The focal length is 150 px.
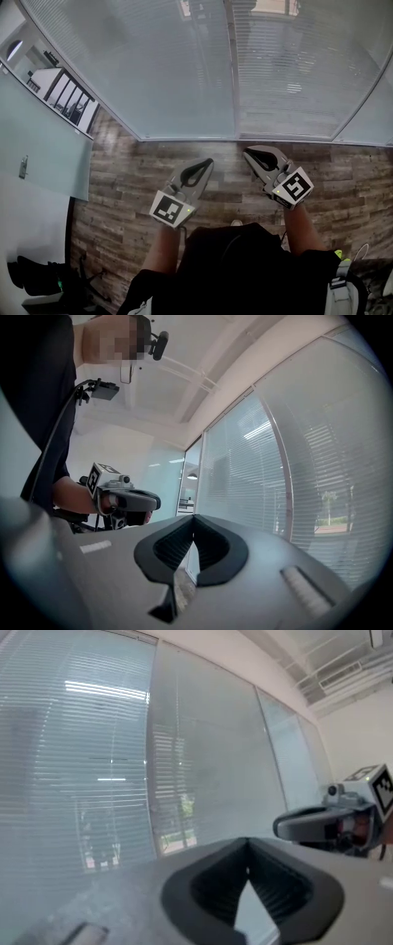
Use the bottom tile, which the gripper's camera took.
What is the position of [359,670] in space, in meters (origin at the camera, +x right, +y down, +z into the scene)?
(2.645, -1.940, 1.070)

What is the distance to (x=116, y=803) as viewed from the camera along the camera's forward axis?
62.1 centimetres

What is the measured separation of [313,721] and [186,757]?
9.035 ft

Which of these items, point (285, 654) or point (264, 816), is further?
point (285, 654)

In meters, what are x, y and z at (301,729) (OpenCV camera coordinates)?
(1.431, -0.789, 1.638)

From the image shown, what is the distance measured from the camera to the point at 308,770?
4.810 feet

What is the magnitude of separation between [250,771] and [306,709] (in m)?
2.324

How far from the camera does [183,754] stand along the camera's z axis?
78.3cm

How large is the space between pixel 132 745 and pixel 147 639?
80.2cm

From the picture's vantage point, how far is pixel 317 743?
6.195ft

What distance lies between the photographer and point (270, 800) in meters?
1.026

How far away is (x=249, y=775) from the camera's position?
97.2 centimetres

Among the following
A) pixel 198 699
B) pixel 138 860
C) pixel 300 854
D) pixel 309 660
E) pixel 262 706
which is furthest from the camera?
pixel 309 660

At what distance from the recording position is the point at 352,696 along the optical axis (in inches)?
59.08

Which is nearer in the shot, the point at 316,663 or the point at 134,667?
the point at 134,667

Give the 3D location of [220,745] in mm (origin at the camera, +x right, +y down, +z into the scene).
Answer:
(139, -260, 904)

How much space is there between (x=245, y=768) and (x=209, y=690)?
62.9 cm

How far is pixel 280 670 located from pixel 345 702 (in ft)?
4.987

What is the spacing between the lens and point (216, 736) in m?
0.905

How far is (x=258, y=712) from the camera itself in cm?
118.3

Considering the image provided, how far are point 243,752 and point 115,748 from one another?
773mm

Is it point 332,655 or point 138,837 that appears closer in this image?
point 138,837

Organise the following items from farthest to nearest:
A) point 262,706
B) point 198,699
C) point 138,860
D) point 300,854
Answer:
1. point 262,706
2. point 198,699
3. point 138,860
4. point 300,854
